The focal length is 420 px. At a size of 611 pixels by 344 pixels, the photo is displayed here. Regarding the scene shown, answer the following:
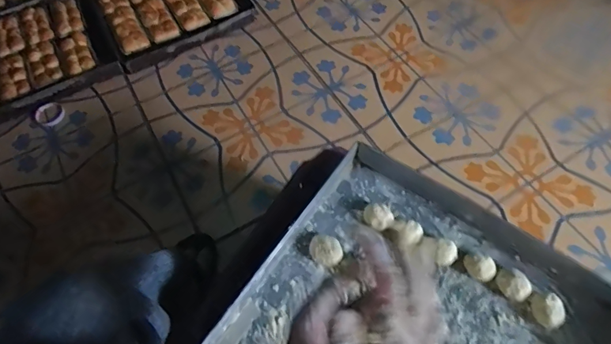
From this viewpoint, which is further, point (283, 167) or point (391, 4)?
point (391, 4)

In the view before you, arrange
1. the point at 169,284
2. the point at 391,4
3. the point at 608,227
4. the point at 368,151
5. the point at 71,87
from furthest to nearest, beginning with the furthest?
the point at 391,4, the point at 71,87, the point at 608,227, the point at 169,284, the point at 368,151

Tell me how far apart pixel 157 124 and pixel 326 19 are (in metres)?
0.644

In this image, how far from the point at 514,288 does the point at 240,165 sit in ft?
2.203

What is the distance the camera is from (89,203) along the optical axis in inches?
41.54

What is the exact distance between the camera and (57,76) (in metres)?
1.185

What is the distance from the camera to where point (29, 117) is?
3.774 feet

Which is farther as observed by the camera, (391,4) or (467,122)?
(391,4)

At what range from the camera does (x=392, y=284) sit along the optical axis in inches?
13.10

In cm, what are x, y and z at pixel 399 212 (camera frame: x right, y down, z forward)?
(15.5, 6.6, 72.4)

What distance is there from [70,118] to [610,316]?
1.287 metres

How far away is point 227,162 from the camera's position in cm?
108.9

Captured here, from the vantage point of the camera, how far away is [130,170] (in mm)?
1091

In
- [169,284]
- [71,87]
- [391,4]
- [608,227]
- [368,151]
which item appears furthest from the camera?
[391,4]

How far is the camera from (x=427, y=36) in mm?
1343

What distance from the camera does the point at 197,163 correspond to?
110.9cm

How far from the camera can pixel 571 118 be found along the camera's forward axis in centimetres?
113.6

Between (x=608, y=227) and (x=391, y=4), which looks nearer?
(x=608, y=227)

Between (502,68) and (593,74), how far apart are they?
0.230 meters

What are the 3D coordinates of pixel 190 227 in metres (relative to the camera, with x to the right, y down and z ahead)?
(-0.275, 0.130, 0.986)

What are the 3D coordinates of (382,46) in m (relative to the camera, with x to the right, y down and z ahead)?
(0.236, -0.391, 1.289)

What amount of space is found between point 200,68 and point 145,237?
53.7 cm

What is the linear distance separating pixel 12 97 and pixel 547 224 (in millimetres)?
1483
